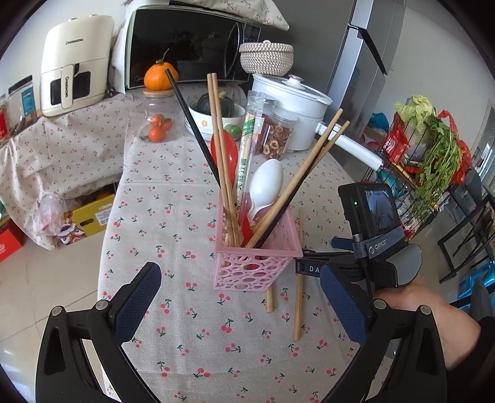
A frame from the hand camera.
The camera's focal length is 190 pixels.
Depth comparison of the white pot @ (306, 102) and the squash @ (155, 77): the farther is the white pot.
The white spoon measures 3.2cm across.
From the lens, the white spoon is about 19.4cm away.
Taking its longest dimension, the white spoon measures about 6.3cm.
